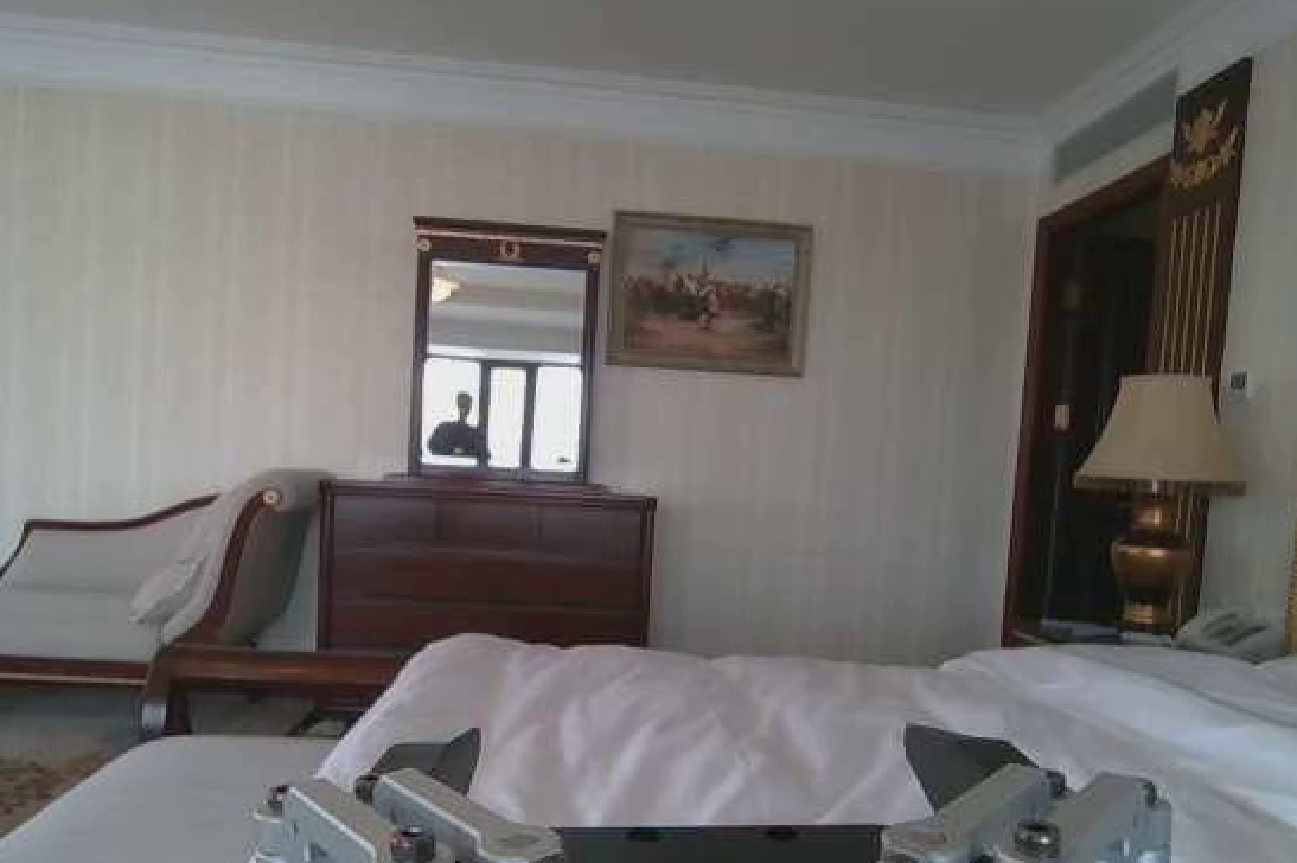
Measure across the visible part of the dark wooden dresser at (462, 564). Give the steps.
True span ≈ 114.2 cm
Endpoints: (321, 564), (650, 564)
Span in pixels = 650 − 321 = 329 px
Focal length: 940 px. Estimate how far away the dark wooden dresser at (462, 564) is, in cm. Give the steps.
Depth = focal length × true span / span in pixels = 940 × 114.2 / 329 = 326.3 cm
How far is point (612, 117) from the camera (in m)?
3.675
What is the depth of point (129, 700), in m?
3.391
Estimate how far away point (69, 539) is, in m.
3.479
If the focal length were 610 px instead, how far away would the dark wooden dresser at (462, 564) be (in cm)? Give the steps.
Depth = focal length × true span / span in pixels = 610 × 114.2 / 329 = 211.7 cm
